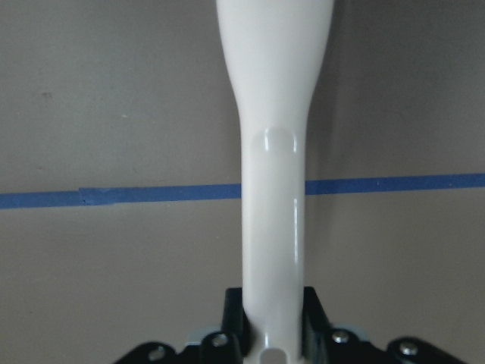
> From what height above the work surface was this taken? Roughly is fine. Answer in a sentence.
The lens's height over the work surface is 18 centimeters.
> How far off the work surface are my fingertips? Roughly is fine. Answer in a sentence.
The fingertips are 6 centimeters off the work surface.
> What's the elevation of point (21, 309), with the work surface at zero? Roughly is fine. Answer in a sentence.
Point (21, 309) is 0 centimeters above the work surface.
